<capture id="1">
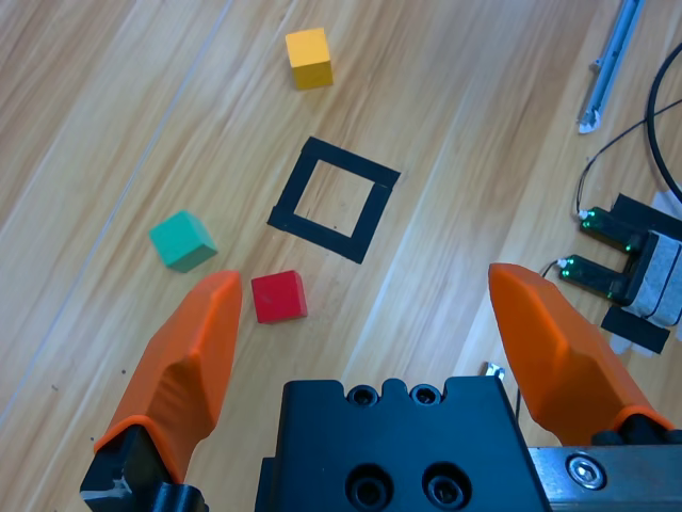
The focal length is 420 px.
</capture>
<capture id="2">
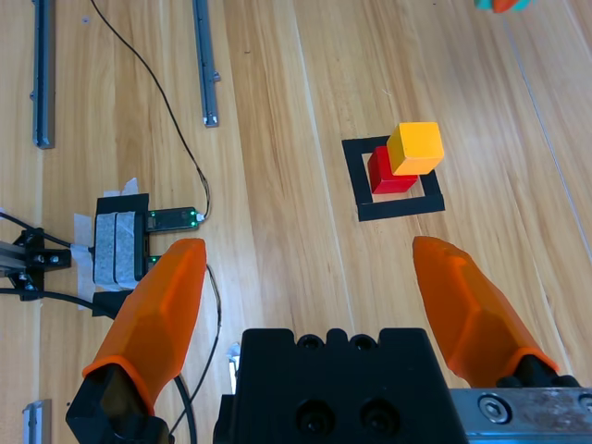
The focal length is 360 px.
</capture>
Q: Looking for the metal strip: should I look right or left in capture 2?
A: left
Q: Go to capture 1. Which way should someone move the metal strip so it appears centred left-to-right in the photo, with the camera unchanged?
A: left
